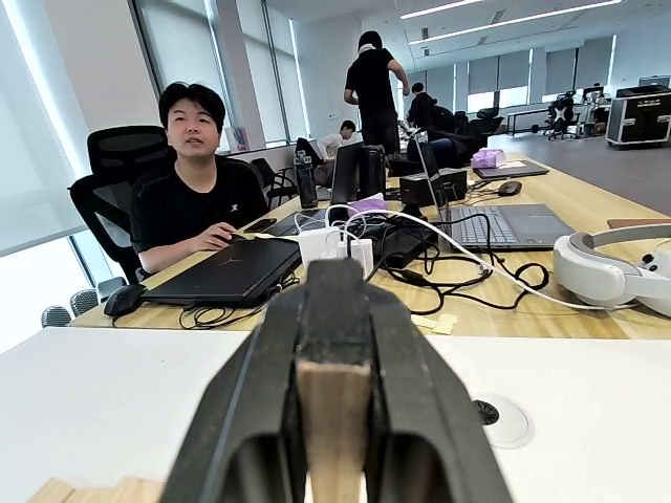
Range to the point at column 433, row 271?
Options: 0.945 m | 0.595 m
0.595 m
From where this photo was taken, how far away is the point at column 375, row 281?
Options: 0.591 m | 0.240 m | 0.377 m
0.591 m
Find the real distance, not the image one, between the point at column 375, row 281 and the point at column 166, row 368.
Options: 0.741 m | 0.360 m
0.360 m
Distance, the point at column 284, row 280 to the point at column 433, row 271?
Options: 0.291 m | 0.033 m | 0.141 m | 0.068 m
0.291 m
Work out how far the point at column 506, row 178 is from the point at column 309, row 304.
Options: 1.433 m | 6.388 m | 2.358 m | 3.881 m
1.433 m
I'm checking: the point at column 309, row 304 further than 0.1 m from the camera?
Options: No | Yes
No
